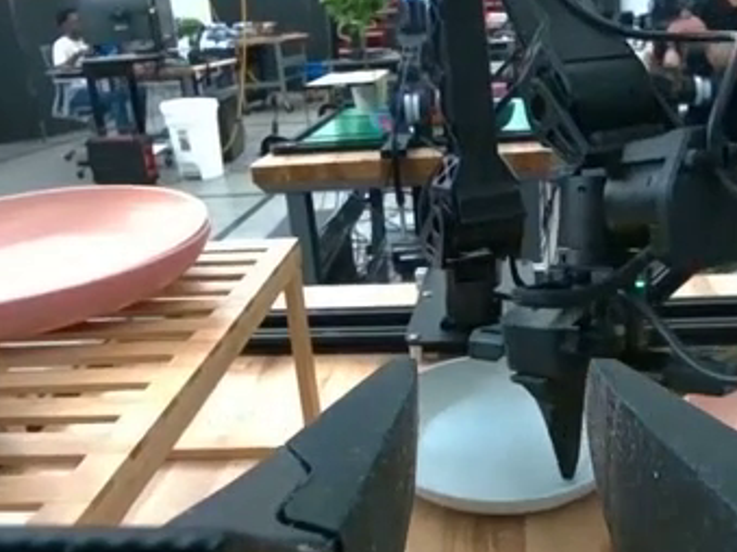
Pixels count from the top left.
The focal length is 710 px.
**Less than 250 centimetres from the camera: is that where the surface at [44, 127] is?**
No

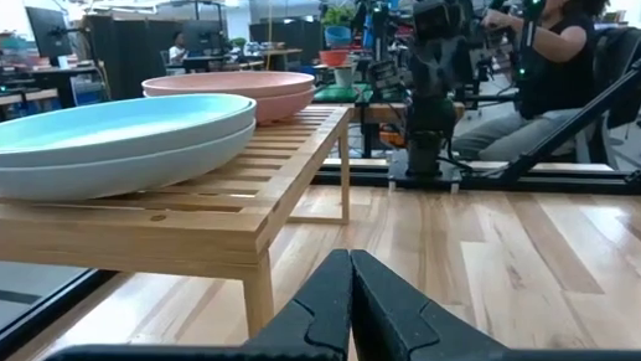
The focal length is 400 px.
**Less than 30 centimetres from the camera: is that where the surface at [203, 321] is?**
No

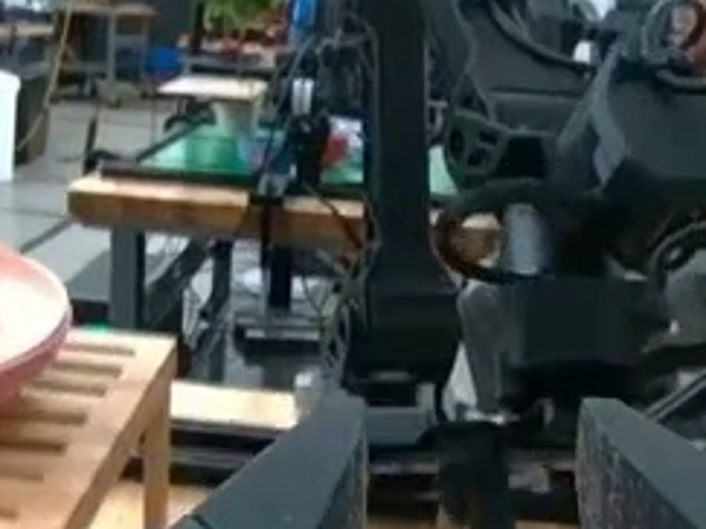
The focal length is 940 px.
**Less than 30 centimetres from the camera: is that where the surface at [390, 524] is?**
No

